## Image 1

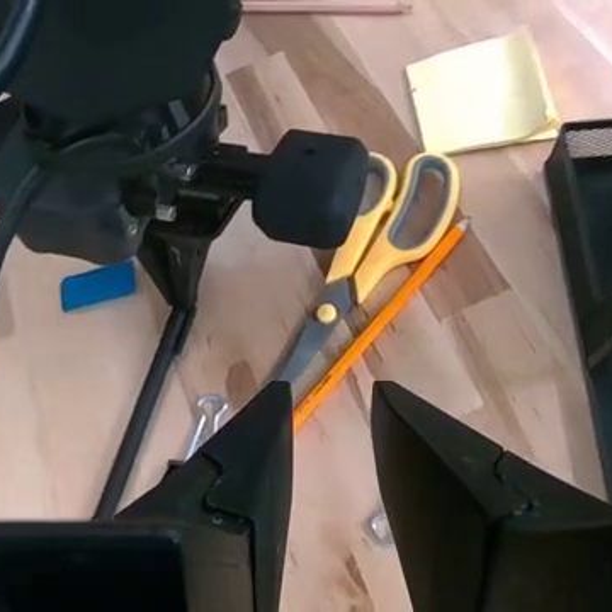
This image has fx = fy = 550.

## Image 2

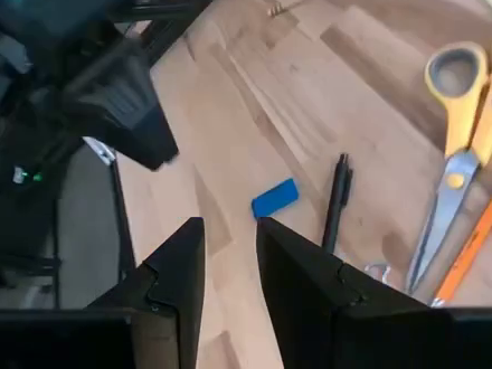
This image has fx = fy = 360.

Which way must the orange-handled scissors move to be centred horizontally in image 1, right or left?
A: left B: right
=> A
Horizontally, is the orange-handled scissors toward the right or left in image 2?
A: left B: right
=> B
